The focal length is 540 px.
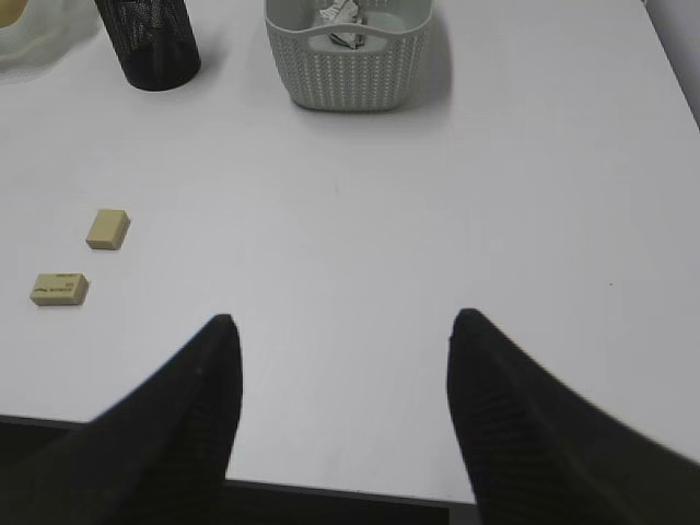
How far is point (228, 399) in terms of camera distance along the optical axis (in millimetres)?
108

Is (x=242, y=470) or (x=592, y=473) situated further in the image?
(x=242, y=470)

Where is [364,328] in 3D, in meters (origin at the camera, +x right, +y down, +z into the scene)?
(0.009, 0.060, 0.374)

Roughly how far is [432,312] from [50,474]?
0.330 meters

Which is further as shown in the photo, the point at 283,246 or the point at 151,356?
the point at 283,246

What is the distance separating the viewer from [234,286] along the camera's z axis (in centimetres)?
39.7

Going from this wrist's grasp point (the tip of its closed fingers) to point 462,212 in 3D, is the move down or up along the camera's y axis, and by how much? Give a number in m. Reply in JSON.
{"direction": "up", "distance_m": 0.050}

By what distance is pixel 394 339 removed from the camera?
36.9 centimetres

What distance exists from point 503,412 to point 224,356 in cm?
5.2

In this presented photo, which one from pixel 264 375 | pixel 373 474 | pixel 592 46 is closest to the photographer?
pixel 373 474

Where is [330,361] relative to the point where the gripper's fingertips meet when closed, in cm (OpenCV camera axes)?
(-1.3, 5.4, 23.9)

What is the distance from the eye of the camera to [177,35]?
20.18 inches

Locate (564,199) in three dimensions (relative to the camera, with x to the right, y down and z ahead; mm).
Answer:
(174, -35, 440)

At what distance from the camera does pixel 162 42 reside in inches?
19.94

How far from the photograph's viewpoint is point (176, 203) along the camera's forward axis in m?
0.446

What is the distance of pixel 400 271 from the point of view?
401mm

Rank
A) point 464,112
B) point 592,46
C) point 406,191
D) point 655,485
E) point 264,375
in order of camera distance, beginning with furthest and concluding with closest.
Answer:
point 592,46 > point 464,112 > point 406,191 > point 264,375 > point 655,485

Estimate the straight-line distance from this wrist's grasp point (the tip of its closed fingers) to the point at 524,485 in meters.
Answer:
0.051

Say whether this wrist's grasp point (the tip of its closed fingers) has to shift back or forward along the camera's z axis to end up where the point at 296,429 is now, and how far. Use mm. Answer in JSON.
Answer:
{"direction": "forward", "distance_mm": 213}

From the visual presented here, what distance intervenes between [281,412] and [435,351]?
0.109 metres

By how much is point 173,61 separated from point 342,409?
0.375 meters

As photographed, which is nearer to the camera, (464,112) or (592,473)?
(592,473)

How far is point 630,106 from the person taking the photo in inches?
19.91

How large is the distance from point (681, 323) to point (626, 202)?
0.357 feet

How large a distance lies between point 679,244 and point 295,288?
0.292 metres

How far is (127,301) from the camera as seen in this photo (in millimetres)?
391

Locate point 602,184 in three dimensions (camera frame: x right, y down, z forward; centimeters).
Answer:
(20.8, -4.8, 44.9)
